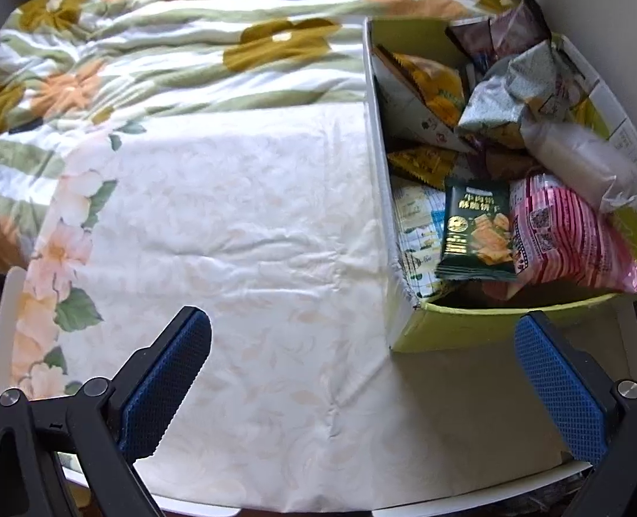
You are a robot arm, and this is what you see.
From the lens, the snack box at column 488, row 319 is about 20 centimetres away.
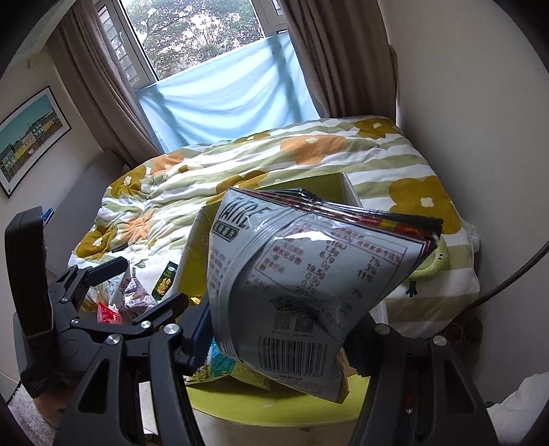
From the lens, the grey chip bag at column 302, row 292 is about 7 centimetres away.
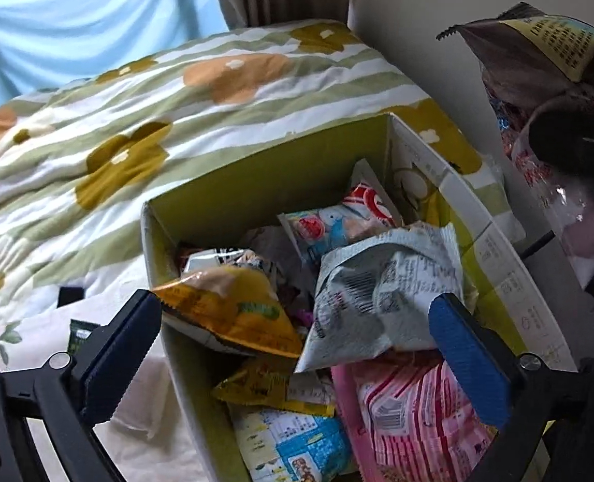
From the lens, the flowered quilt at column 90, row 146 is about 68 centimetres away.
